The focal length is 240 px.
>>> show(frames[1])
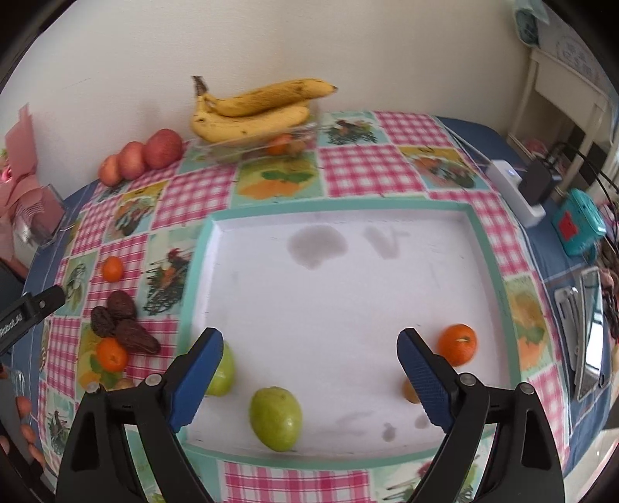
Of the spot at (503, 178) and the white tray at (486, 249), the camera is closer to the white tray at (486, 249).
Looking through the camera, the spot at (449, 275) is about 0.200 metres away.
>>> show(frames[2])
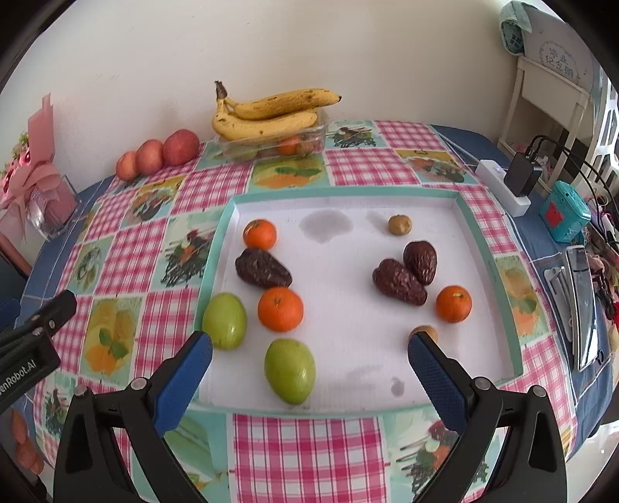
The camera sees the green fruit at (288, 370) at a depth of 0.152 metres.
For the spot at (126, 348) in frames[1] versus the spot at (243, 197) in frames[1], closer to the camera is the spot at (126, 348) in frames[1].
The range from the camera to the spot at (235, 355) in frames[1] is 0.185 metres.
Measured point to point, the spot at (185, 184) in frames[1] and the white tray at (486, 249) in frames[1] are 0.391 metres apart.
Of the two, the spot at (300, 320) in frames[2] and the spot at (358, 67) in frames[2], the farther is the spot at (358, 67) in frames[2].
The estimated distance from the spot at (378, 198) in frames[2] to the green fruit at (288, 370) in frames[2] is 0.210 metres.
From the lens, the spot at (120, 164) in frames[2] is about 0.362 metres away.
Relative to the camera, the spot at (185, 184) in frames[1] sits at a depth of 0.305 metres.
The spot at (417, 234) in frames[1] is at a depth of 0.225 metres.
